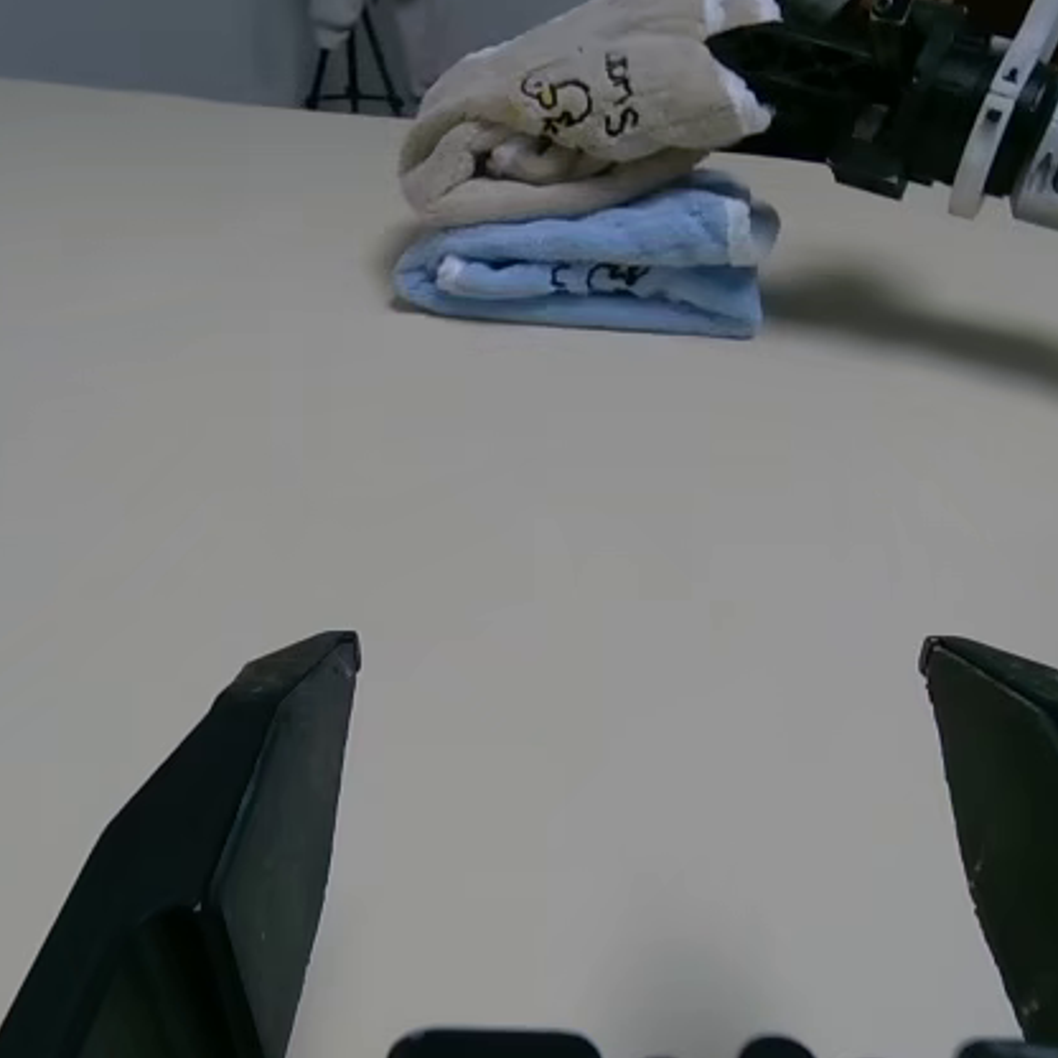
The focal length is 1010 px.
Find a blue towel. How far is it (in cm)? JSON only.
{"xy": [662, 260], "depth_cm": 43.7}
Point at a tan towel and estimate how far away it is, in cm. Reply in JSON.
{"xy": [565, 120], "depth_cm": 42.1}
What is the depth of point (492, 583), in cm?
29.6
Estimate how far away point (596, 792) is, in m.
0.23
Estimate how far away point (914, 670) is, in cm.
26.8
